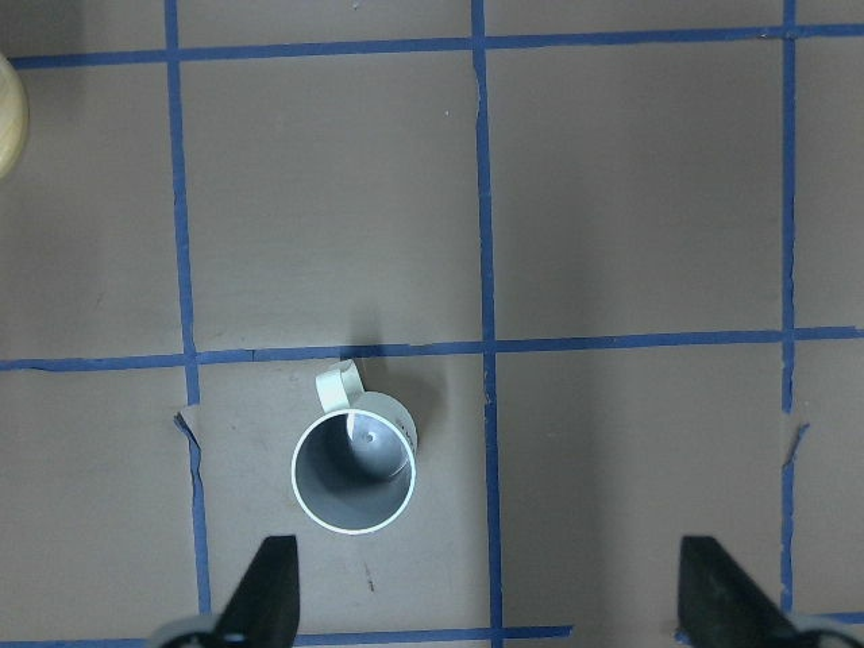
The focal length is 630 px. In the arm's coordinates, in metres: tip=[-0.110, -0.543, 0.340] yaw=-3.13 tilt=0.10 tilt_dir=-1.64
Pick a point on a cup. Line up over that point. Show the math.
Cup: at (353, 465)
Spot straight below the gripper: (452, 391)
Error right in the image ≈ -0.082 m
Error up in the image ≈ -0.058 m
Image right, in the arm's axes = (cos(yaw), sin(yaw)) = (cos(-3.13), sin(-3.13)) = (-1.000, -0.012)
Image up, in the arm's axes = (-sin(yaw), cos(yaw)) = (0.012, -1.000)
Move = error right × image right + error up × image up = -0.082 × (-1.000, -0.012) + (-0.058) × (0.012, -1.000) = (0.081, 0.059) m
Target = tip + move = (-0.110, -0.543) + (0.081, 0.059) = (-0.029, -0.484) m
Length of the move = √(0.081² + 0.059²) = 0.100 m
Lined up before the move (within 0.02 m)? 0.100 ≥ 0.02, so no
